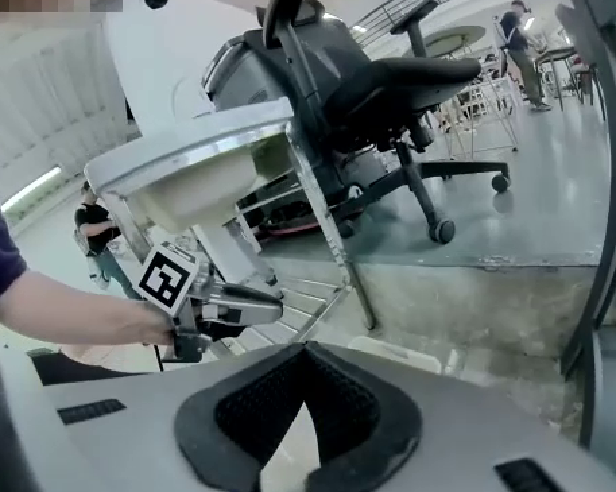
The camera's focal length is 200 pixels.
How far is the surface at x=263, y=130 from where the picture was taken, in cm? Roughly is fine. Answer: 42
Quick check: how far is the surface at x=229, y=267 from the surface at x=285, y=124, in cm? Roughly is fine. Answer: 86
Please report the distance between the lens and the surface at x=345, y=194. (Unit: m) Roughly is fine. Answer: 0.89
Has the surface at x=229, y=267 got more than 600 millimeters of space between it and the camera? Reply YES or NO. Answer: YES
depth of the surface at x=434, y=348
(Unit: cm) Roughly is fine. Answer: 53
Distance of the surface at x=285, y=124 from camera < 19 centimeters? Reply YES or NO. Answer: NO
